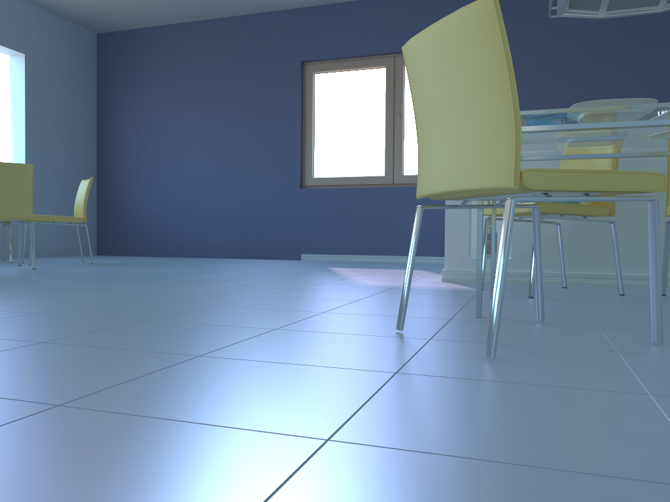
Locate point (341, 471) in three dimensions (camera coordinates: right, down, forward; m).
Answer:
(0.01, 0.22, 0.58)

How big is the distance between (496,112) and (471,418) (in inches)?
25.6

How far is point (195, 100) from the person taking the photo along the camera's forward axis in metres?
6.13

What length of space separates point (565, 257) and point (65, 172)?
5.19 metres

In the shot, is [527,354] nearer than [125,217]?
Yes

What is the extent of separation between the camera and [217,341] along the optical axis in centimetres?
128

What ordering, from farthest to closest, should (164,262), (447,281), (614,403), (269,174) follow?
(269,174), (164,262), (447,281), (614,403)

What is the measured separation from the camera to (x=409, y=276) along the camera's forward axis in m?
1.42

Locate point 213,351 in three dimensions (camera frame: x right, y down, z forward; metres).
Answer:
(-0.25, 0.20, 1.18)

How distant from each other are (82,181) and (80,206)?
0.27 meters

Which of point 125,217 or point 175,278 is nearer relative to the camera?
point 175,278

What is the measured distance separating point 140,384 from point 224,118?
543cm

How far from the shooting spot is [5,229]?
504 cm

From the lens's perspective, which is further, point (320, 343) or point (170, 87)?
point (170, 87)

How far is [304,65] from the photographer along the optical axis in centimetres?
580

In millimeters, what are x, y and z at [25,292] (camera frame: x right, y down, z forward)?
(-1241, 166, 2323)

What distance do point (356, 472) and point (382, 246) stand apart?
4960 millimetres

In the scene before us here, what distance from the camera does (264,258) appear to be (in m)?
5.91

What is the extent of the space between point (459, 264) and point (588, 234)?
65cm

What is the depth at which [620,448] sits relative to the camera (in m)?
0.65

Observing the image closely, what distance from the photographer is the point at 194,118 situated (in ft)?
20.2

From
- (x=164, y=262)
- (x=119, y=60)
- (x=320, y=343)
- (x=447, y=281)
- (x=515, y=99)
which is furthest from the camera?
(x=119, y=60)

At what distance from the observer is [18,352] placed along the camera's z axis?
114 cm
